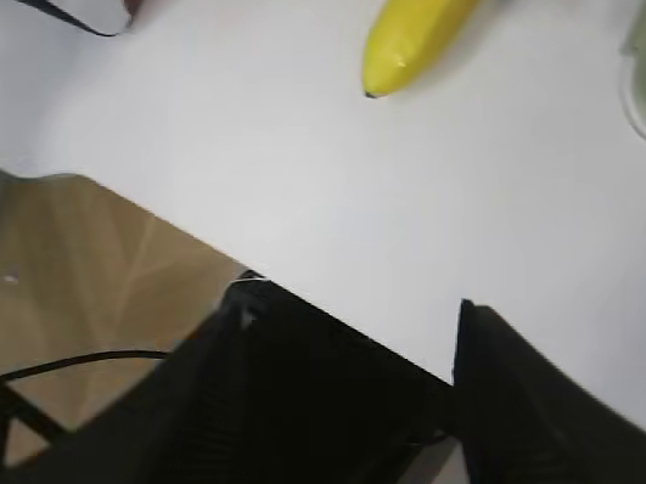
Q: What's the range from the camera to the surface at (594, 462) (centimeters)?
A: Approximately 6.8 cm.
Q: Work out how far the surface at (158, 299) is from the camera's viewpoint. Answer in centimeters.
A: Maybe 136.3 cm.
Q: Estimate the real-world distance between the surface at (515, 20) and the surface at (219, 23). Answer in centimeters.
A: Approximately 16.6 cm.
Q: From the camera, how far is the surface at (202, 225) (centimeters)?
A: 35.4 cm or so.
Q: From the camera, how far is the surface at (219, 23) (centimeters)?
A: It's 34.4 cm away.
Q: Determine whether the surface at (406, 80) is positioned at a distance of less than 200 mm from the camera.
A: no
